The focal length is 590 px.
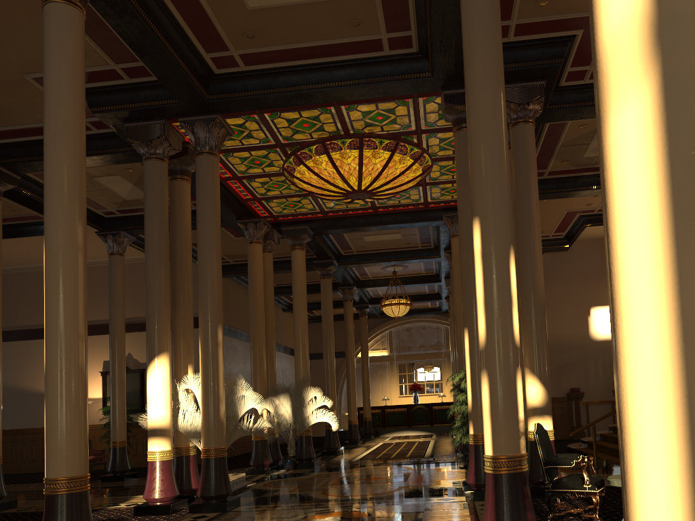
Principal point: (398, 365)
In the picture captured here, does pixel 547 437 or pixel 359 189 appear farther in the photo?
pixel 359 189

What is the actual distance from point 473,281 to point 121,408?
31.2 feet

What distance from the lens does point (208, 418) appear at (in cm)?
865

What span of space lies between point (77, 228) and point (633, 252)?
569cm

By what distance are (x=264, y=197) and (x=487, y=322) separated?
31.5 feet

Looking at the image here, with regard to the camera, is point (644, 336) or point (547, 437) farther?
point (547, 437)

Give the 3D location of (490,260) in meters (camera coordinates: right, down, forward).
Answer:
(0.80, -0.89, 5.00)

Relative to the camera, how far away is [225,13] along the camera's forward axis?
7.10 meters

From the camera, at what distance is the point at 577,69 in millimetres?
8713

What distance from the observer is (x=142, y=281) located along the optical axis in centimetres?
1774

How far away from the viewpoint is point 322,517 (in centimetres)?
762

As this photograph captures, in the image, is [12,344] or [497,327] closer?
[497,327]

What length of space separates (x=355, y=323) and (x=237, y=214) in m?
17.5

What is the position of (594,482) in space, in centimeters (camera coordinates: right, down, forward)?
(220, 127, 642)

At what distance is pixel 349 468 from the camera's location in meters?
13.5

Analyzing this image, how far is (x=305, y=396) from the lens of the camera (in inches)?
547

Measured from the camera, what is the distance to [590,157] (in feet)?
39.5

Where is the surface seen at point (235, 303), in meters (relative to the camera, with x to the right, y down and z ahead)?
(-5.57, -2.17, 20.65)

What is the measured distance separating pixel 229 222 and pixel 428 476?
25.1 ft

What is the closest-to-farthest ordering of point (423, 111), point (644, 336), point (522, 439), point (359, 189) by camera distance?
1. point (644, 336)
2. point (522, 439)
3. point (423, 111)
4. point (359, 189)

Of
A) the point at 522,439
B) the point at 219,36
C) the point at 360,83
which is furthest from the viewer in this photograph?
the point at 360,83

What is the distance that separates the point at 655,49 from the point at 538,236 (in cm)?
777

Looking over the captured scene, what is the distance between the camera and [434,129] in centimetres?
1034
